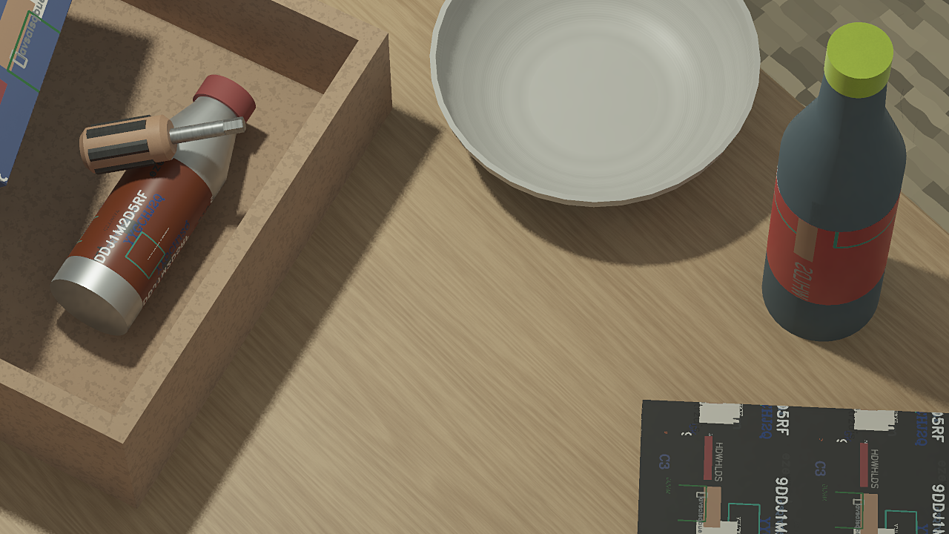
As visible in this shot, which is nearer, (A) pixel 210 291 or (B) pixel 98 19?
(A) pixel 210 291

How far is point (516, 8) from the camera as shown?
74.06 inches

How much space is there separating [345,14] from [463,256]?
0.138 metres

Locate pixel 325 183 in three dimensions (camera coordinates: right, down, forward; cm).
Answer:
(-7.6, -4.2, 181.7)

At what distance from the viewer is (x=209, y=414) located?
5.862 feet

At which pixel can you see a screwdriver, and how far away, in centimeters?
(144, 141), 178.1 centimeters

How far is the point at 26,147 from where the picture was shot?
185.7cm

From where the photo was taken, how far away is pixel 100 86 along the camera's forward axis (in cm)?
187.4

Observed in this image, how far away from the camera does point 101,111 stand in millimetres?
1867

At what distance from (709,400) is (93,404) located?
12.15 inches

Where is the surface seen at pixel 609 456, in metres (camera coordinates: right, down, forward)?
(0.067, 0.094, 1.774)

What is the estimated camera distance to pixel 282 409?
5.865 ft

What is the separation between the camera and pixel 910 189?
2.641 m

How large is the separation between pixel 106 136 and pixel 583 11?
27.2 centimetres

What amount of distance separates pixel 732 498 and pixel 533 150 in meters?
0.224

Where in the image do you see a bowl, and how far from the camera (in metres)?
[594,91], 1.869 metres

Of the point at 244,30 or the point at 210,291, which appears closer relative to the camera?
the point at 210,291

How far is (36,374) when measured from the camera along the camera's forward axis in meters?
1.795

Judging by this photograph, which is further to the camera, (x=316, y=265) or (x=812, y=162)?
(x=316, y=265)
